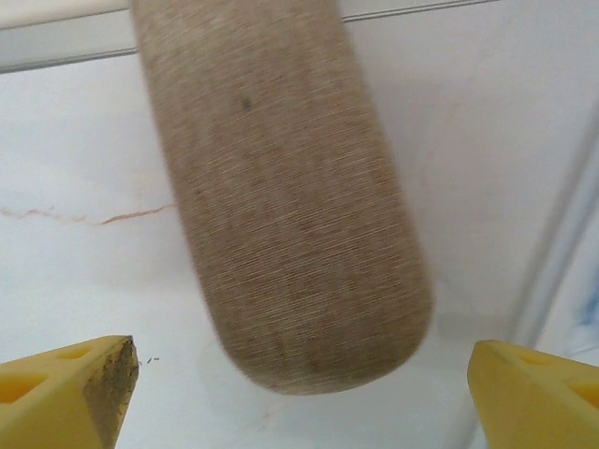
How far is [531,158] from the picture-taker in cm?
11.7

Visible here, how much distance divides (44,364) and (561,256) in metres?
0.139

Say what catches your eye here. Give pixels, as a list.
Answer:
- pale pink pencil case [281, 196]

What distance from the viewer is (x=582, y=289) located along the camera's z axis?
0.109 m

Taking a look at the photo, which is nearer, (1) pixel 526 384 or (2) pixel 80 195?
(1) pixel 526 384

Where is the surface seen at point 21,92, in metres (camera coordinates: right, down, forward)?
(-0.119, -0.057, 0.157)

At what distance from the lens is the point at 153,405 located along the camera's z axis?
0.420 ft

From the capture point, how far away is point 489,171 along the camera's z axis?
0.118 meters

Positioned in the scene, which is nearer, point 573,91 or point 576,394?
point 576,394

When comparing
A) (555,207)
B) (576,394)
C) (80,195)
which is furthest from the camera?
(80,195)

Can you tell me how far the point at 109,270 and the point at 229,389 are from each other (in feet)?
0.207

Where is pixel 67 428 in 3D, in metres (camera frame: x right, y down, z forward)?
(-0.044, 0.039, 0.069)

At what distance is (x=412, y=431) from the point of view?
0.113 meters

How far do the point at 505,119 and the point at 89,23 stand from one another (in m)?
0.170

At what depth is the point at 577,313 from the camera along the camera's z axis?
10.8 centimetres

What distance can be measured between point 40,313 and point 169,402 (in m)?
0.063

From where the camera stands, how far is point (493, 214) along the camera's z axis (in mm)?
116

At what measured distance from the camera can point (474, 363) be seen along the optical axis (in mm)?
92
